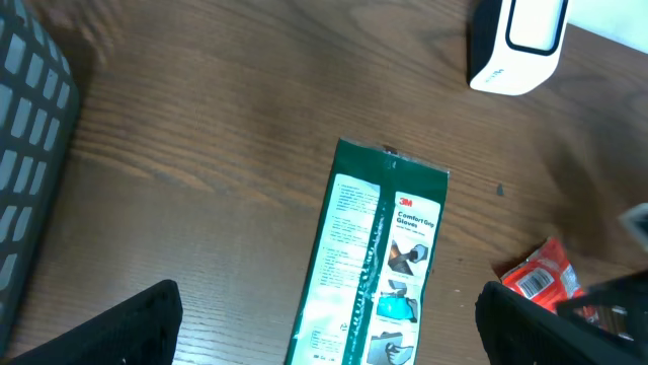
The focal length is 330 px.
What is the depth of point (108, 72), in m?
0.332
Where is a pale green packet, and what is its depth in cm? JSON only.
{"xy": [370, 267], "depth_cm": 35.2}
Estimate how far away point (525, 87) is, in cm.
42.0
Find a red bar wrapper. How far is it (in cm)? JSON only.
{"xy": [543, 280], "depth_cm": 37.7}
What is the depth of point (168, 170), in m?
0.332
